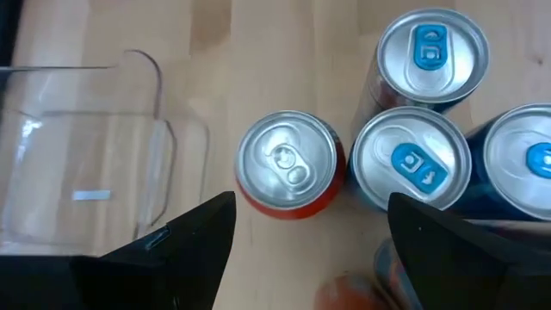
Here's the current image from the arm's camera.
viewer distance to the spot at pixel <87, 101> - 12.5 in
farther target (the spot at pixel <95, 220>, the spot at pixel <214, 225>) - the spot at pixel <95, 220>
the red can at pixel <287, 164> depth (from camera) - 5.8 in
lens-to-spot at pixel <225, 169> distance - 10.9 in
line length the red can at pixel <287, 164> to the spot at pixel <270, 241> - 5.3 in
